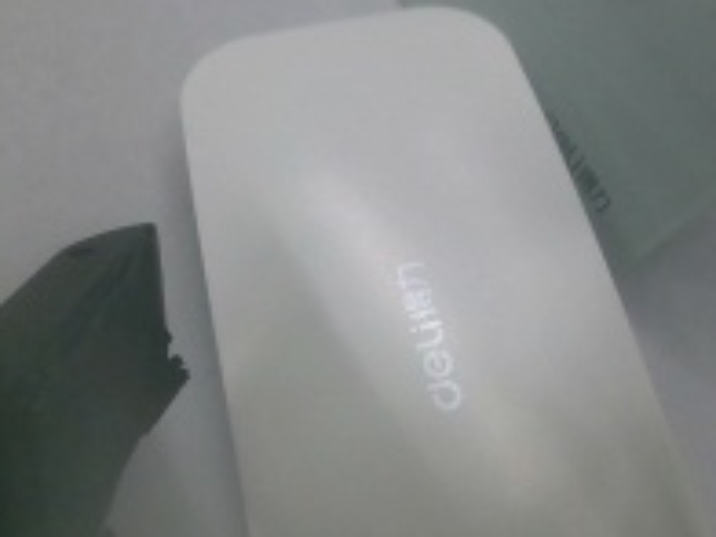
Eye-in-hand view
Would pixel (326, 392) be more than 20 cm from the camera in this shot? True or false?
Answer:
False.
Could you check if pixel (487, 352) is closer to the camera than 6 cm? True or false?
Answer:
False.
Find the distance between pixel (706, 100) and the camera. A rough figure will do.
Answer:
Approximately 12 cm.
I want to know how far pixel (221, 224) is from the camera. A rough figure will do.
Answer:
Maybe 13 cm.
Tell me how far into the scene pixel (115, 184) sits, measured from the camera. A rough figure will do.
Answer:
Its depth is about 16 cm.
Need to know the nearer one: pixel (27, 140) or the eraser @ (418, 330).
Answer:
The eraser @ (418, 330) is nearer.
